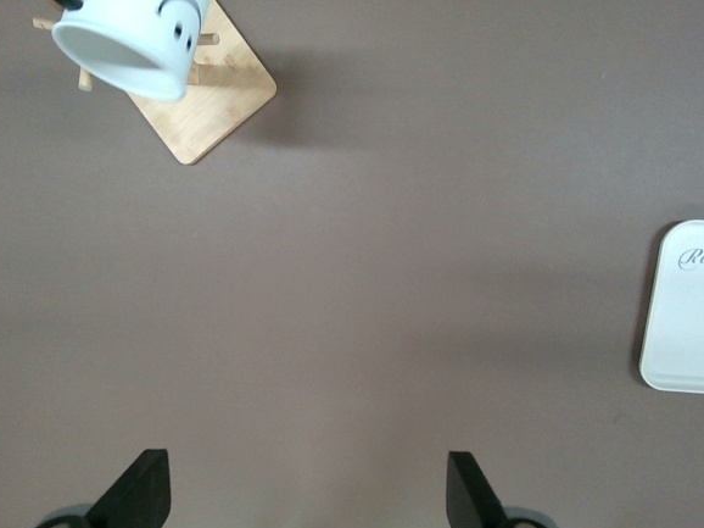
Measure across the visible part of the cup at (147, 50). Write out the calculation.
Real size: about 9.5 cm
Edges: (62, 50), (194, 50)
Size in pixels = 194 - 62 = 132 px
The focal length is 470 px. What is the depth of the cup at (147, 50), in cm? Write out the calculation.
Depth = focal length * real size / size in pixels = 470 * 9.5 / 132 = 33.8 cm
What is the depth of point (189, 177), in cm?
62.7
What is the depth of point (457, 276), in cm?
61.9
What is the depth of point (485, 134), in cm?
58.3
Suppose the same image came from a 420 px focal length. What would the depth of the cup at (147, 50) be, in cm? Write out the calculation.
Depth = focal length * real size / size in pixels = 420 * 9.5 / 132 = 30.2 cm
